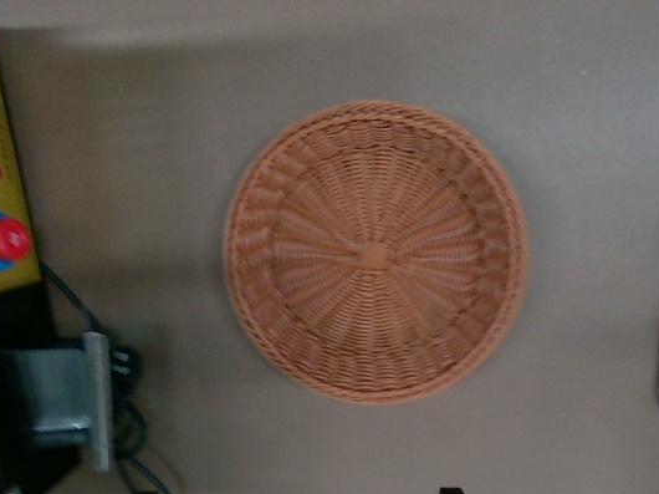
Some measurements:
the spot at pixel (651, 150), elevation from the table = 0 centimetres
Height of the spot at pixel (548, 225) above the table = 0 centimetres
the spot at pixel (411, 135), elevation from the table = 4 centimetres
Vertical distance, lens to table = 52 centimetres
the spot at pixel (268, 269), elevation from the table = 2 centimetres
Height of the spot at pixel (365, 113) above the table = 6 centimetres
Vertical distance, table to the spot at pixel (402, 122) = 6 centimetres
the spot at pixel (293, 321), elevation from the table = 2 centimetres
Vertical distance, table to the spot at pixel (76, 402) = 8 centimetres
